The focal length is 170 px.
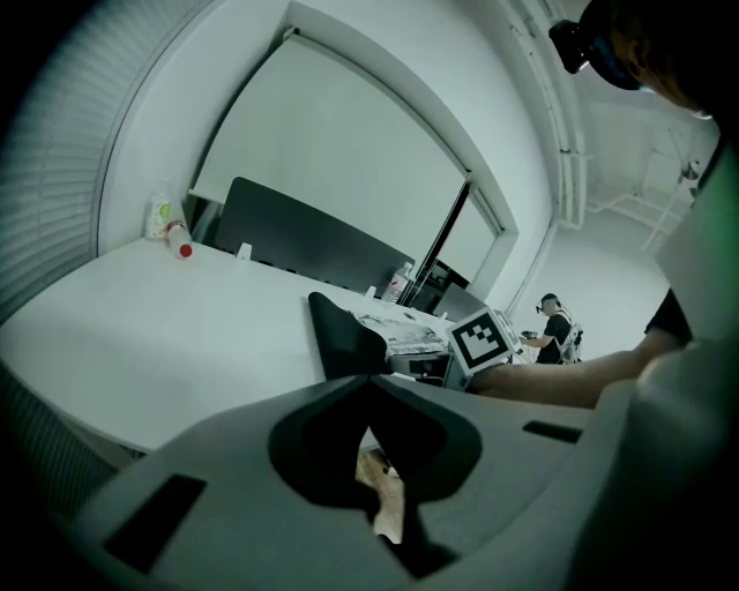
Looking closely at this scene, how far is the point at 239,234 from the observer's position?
477 mm

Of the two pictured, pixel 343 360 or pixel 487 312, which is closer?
pixel 487 312

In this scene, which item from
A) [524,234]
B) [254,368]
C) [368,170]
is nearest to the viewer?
[254,368]

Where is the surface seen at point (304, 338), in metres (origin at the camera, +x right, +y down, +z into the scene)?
(-0.133, 0.096, 0.343)

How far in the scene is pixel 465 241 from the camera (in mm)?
1340

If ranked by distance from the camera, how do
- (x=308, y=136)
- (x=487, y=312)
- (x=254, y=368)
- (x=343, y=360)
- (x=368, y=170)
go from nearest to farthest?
(x=487, y=312)
(x=254, y=368)
(x=343, y=360)
(x=308, y=136)
(x=368, y=170)

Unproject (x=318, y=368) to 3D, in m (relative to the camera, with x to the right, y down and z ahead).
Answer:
(-0.089, 0.135, 0.289)

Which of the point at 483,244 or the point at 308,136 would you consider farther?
the point at 483,244

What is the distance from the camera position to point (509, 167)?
3.057ft

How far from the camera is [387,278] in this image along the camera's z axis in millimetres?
808

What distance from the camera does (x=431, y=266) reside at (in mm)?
1271

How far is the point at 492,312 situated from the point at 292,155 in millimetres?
819

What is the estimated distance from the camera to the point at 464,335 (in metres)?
0.196

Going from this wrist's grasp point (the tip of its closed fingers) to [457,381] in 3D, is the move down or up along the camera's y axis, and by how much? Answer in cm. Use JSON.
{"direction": "down", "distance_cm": 5.8}

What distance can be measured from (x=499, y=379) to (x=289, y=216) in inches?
25.70

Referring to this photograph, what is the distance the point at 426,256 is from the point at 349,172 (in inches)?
28.00

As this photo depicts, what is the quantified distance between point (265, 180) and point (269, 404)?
78.8 cm

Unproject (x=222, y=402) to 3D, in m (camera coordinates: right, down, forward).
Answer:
(-0.175, 0.131, 0.152)

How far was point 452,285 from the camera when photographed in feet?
3.410

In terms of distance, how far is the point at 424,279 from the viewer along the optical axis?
129.3 cm

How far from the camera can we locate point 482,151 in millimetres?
764

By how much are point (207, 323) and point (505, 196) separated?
1.726 m

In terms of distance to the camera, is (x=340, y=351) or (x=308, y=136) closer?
(x=340, y=351)

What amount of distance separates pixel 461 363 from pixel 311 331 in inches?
11.93

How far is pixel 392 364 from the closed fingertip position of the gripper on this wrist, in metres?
0.188

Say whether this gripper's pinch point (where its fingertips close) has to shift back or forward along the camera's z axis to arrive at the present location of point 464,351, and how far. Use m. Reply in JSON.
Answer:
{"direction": "forward", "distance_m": 0.080}

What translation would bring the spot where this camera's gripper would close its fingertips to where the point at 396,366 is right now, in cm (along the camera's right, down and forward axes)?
(3.8, 6.9, 16.5)
